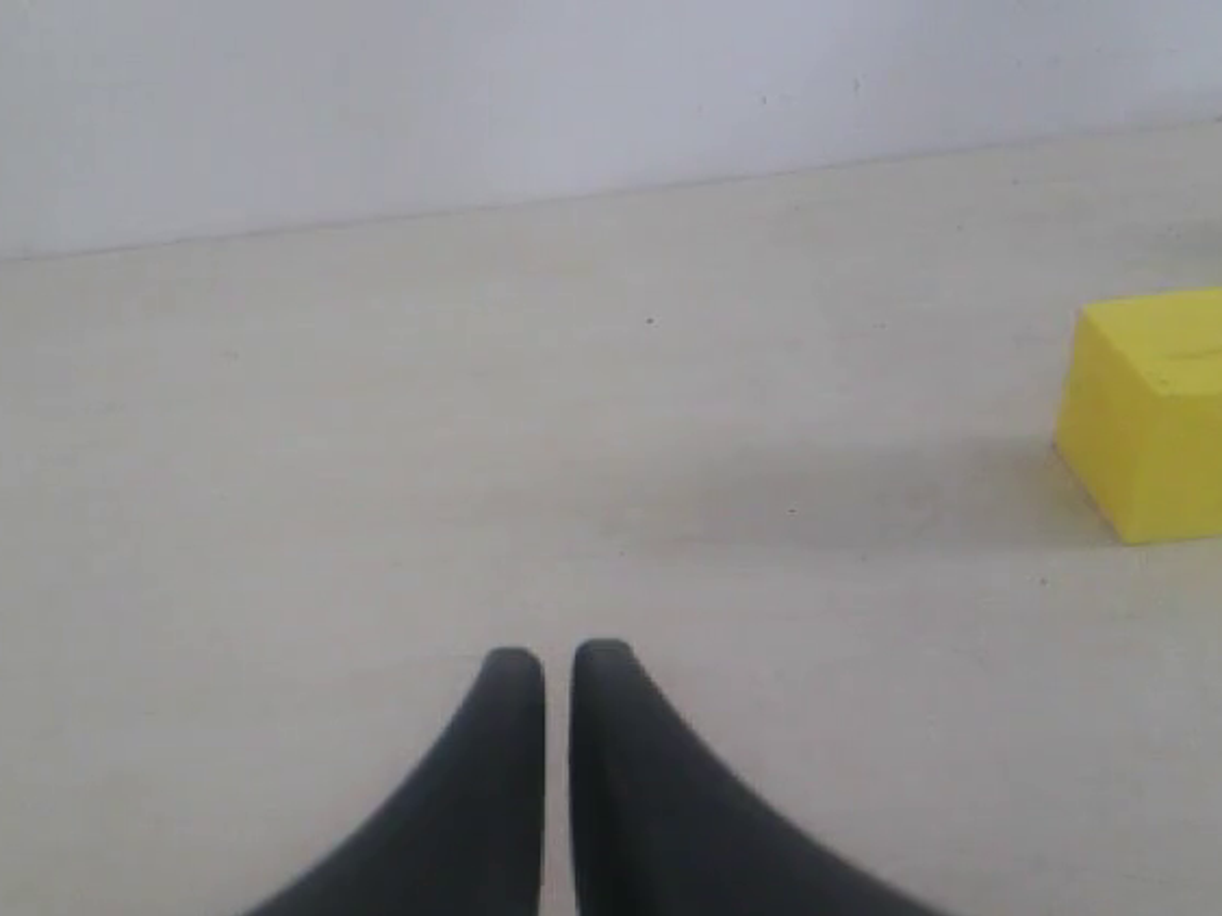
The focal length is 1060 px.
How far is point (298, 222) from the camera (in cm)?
65.4
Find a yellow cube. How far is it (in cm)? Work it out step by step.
Location: (1166, 411)
Edges: (1153, 296), (1153, 541)
Apparent size = 541 - 296 = 245 px
Physical size ≈ 8.3 cm
Depth = focal length · physical size / apparent size = 1060 · 8.3 / 245 = 35.9 cm
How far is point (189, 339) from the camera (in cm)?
55.0
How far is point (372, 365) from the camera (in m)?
0.507
